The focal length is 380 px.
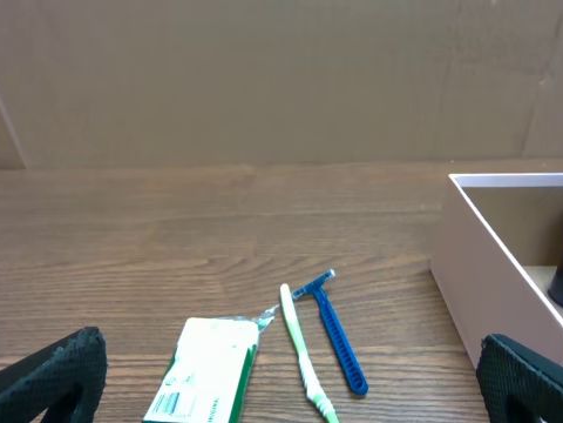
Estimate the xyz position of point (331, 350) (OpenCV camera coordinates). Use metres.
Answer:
(0.039, 0.109, 0.296)

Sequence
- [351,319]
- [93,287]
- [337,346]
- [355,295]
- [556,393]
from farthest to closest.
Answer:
1. [93,287]
2. [355,295]
3. [351,319]
4. [337,346]
5. [556,393]

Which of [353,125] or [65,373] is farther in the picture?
[353,125]

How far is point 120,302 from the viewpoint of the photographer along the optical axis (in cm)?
35.3

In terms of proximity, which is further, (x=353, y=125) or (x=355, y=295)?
(x=353, y=125)

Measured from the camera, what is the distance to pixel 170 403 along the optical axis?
0.233 m

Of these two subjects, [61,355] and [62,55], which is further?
[62,55]

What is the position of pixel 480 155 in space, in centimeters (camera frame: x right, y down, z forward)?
(32.4, -9.1, 60.6)

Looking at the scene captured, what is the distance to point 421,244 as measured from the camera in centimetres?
41.2

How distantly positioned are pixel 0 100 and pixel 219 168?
0.331 m

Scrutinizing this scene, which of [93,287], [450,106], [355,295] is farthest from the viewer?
[450,106]

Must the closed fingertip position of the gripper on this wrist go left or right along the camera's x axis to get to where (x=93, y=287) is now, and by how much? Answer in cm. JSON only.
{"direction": "left", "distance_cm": 18.4}

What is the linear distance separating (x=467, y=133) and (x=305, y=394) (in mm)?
492

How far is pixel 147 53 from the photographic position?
0.530m

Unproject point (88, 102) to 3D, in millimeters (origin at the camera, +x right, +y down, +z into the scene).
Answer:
(-283, -160, 568)

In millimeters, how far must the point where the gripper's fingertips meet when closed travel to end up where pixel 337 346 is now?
211

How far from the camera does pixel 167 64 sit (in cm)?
53.7

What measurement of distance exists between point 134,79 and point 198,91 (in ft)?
0.299

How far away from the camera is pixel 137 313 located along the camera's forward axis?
340 millimetres

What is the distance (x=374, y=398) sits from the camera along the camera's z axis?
25.9cm

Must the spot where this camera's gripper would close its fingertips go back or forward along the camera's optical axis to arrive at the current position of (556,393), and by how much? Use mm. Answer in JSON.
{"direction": "back", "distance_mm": 29}

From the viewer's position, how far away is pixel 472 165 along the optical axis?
0.591 m

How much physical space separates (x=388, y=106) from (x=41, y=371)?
566 millimetres

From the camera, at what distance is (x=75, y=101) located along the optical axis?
22.33 inches

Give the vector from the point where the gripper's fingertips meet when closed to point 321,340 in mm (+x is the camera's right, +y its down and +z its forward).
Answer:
(30, 69, 210)

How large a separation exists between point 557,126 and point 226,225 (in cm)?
53.4

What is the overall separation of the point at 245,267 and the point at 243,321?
0.340 ft
